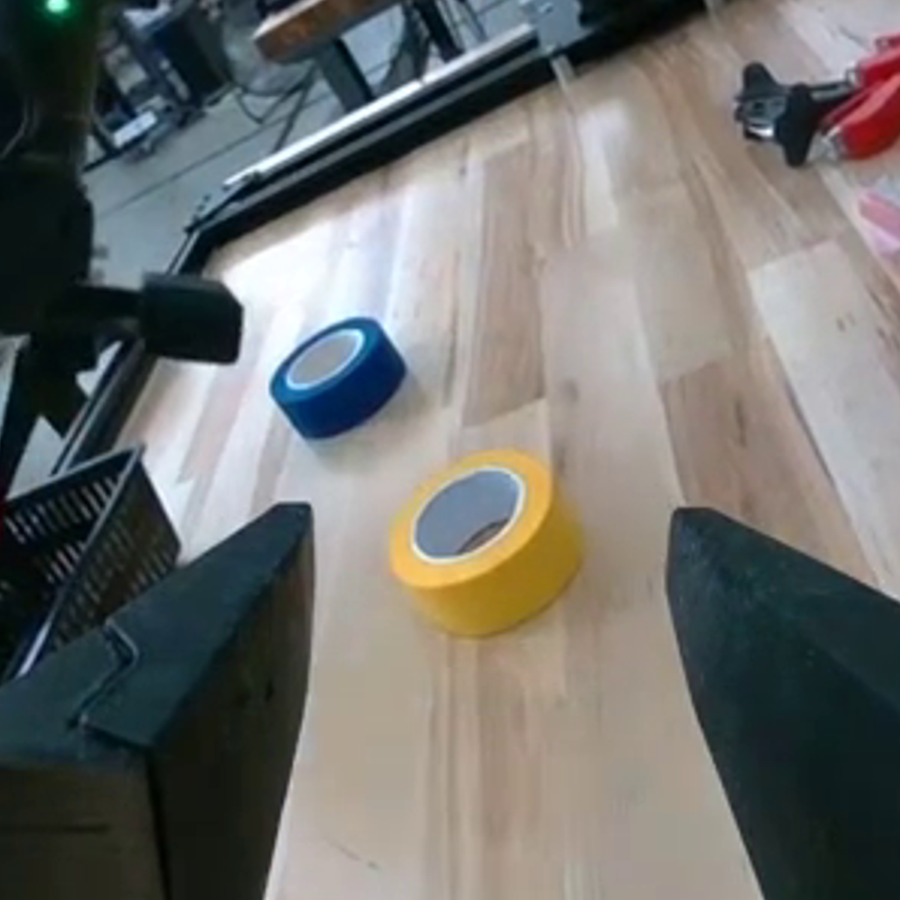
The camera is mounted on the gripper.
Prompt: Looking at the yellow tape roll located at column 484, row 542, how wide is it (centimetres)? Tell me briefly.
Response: Something like 5.6 cm.

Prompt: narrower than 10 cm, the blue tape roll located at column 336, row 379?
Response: yes

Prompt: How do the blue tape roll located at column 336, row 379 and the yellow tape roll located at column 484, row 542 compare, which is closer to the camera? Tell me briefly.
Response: Going with the yellow tape roll.

